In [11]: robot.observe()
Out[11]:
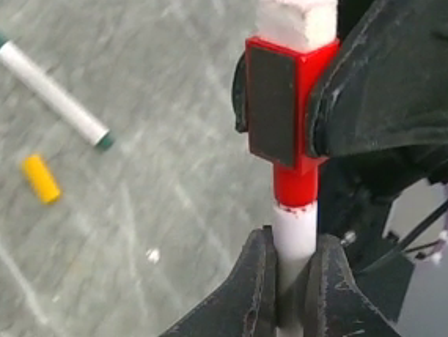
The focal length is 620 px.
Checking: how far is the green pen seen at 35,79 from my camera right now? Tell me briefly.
Roughly 43.4 centimetres from the viewpoint.
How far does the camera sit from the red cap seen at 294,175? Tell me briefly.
Looks like 11.7 centimetres.
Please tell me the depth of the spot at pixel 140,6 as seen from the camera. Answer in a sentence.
I'd estimate 51.7 centimetres.
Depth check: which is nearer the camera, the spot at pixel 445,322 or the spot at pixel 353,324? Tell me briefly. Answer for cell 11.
the spot at pixel 353,324
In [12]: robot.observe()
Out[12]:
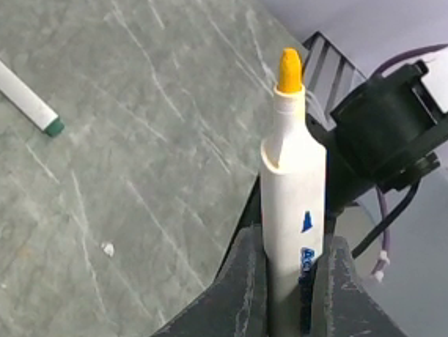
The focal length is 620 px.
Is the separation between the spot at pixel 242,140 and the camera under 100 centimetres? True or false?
True.
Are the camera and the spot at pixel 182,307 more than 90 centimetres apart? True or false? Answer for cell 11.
False.
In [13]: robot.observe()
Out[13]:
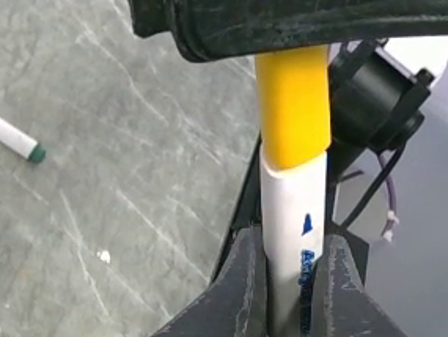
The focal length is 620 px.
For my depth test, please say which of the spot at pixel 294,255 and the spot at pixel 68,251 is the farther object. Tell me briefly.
The spot at pixel 68,251, I'd say.
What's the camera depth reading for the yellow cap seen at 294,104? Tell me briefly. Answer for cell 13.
Somewhere near 10.0 centimetres.
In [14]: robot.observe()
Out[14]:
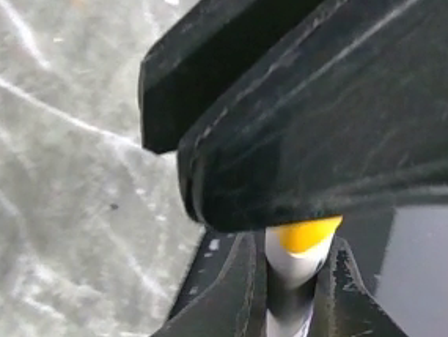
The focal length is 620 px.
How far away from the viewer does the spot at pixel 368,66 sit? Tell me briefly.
Approximately 6.3 centimetres.
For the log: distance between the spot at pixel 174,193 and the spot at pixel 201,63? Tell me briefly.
24.6 centimetres or so.
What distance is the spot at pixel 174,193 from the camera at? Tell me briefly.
Roughly 32.0 centimetres.
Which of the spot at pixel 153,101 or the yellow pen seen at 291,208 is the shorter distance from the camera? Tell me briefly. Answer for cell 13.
The yellow pen seen at 291,208, it seems.
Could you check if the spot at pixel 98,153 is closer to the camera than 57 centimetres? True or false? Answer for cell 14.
True.
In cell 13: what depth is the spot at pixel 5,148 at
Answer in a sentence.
It's roughly 43.7 centimetres from the lens.
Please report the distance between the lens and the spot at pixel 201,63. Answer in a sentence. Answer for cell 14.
That's 7.6 centimetres.
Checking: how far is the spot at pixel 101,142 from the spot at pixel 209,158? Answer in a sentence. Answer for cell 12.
I'd say 9.8 centimetres.
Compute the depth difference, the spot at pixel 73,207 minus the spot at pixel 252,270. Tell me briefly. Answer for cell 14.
17.7 centimetres more distance.
